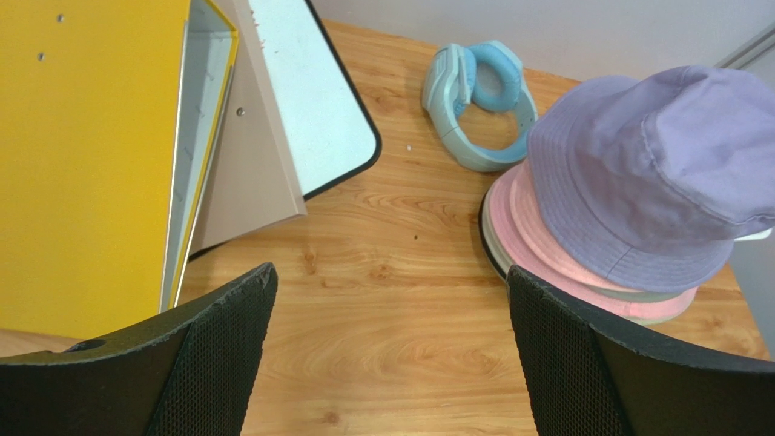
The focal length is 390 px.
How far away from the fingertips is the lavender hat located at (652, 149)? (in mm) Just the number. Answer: 280
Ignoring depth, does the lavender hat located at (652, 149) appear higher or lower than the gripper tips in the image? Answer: higher
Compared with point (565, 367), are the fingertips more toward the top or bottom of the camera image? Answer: top
